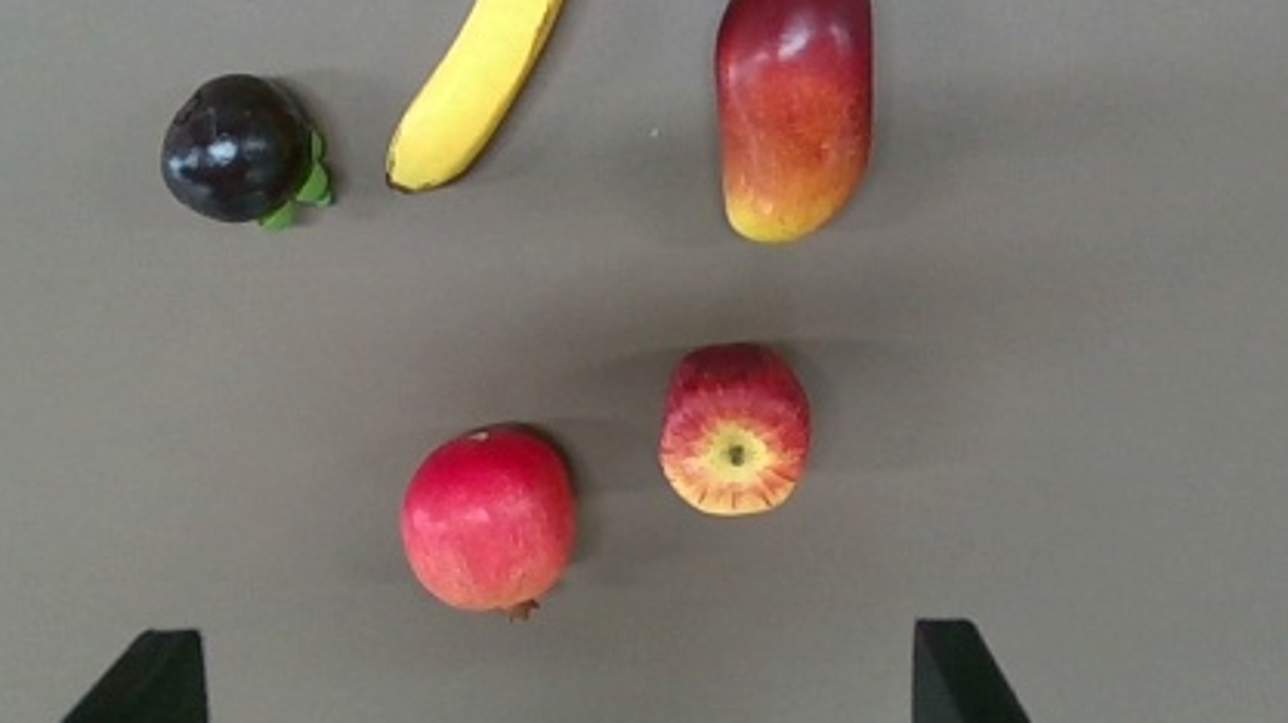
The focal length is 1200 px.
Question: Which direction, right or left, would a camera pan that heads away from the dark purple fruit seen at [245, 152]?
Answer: right

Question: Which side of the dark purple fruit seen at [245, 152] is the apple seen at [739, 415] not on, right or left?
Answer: left

